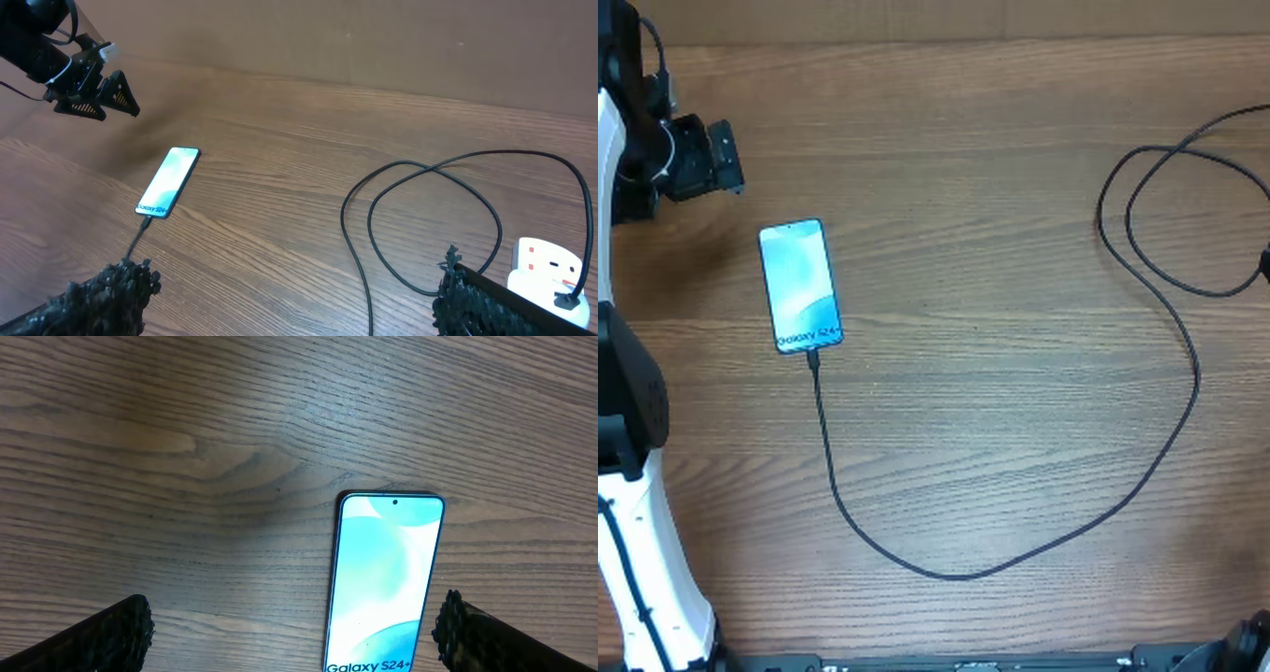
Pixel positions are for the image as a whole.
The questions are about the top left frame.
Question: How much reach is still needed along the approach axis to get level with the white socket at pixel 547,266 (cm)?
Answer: 20.6 centimetres

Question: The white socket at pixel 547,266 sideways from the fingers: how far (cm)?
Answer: right by 29.8 centimetres

